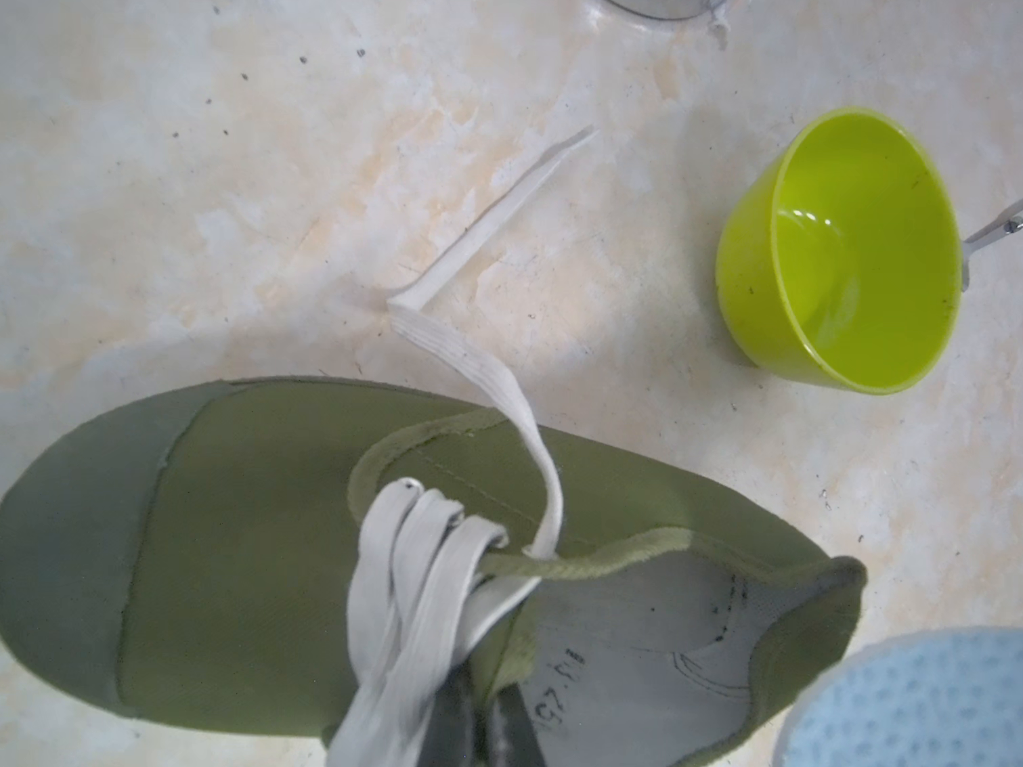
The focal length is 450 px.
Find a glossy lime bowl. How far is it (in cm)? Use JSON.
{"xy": [839, 254], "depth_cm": 22.6}
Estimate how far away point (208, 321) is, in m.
0.16
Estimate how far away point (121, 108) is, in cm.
15.8
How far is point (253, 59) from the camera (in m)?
0.17
